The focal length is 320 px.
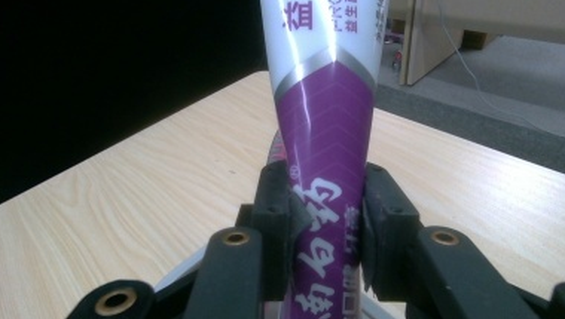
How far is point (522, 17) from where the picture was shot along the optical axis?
1.173 metres

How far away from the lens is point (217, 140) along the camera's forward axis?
433mm

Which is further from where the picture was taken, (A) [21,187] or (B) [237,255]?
(A) [21,187]

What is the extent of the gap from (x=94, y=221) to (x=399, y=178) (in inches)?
12.91

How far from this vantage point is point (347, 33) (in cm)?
7.9

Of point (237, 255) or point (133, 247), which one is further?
point (133, 247)

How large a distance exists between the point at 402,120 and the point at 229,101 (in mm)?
257

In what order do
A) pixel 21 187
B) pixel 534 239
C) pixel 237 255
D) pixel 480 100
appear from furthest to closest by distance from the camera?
pixel 480 100 → pixel 21 187 → pixel 534 239 → pixel 237 255

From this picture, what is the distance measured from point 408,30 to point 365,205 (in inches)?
64.51

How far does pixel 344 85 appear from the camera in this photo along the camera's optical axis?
3.12 inches

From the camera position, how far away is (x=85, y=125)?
494mm

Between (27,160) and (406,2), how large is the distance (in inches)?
60.26

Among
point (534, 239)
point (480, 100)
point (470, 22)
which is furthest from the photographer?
point (480, 100)

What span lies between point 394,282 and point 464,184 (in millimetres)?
291

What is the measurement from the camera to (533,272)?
0.243m

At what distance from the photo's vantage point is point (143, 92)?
0.533 meters

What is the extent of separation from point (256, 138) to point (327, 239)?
35.2 centimetres

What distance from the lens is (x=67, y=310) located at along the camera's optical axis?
27.4 centimetres

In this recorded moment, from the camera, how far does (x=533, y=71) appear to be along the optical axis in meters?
1.575

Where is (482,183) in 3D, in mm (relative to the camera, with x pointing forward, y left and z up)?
(317, -200, -24)

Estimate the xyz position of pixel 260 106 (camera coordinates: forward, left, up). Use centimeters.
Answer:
(48.4, 3.2, 7.9)

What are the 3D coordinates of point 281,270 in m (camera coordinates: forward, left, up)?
(0.073, 0.000, -0.025)
